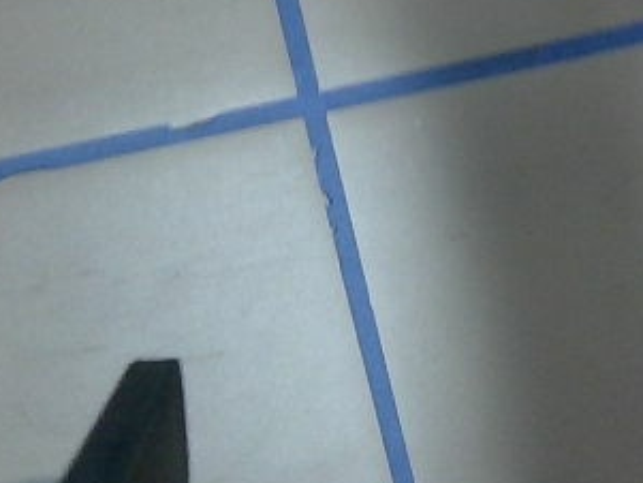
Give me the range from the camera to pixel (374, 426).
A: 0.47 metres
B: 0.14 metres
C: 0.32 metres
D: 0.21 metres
A
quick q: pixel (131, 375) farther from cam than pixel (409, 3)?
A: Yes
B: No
B
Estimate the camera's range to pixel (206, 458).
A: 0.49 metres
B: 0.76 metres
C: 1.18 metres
A
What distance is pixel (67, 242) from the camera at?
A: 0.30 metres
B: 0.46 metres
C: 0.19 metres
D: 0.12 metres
B
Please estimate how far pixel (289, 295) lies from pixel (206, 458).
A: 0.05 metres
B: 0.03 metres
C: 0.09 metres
C
